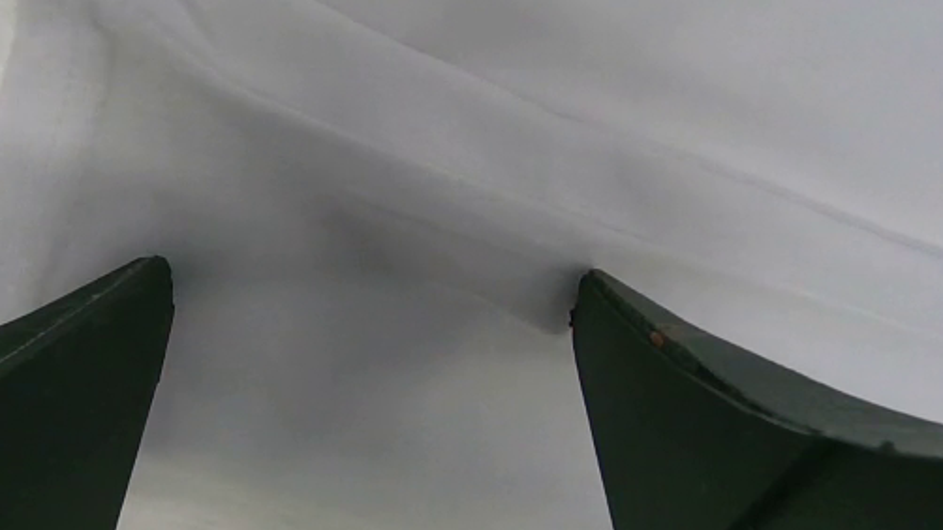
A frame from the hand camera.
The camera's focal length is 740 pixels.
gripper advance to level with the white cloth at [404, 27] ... 1.4 inches.
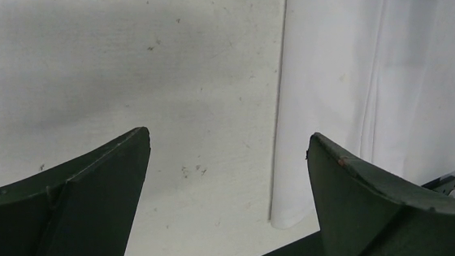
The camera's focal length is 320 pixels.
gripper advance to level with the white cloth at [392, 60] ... 7.1 inches.
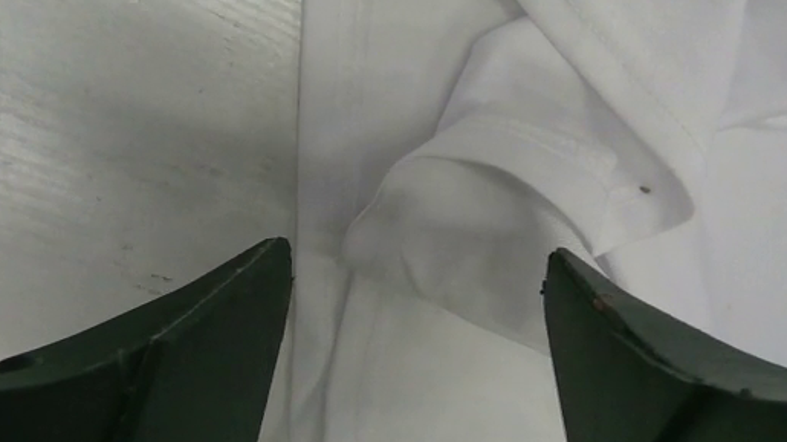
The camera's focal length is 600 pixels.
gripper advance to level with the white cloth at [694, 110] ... 2.0 inches.
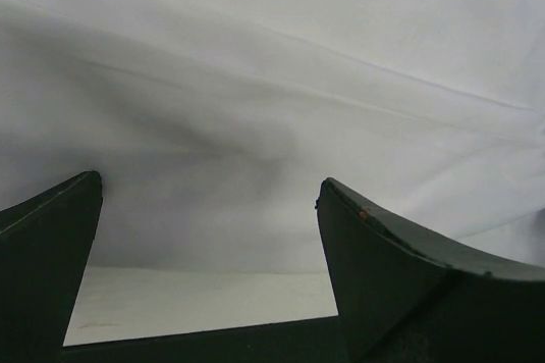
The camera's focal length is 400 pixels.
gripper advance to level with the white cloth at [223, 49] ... 1.6 inches.
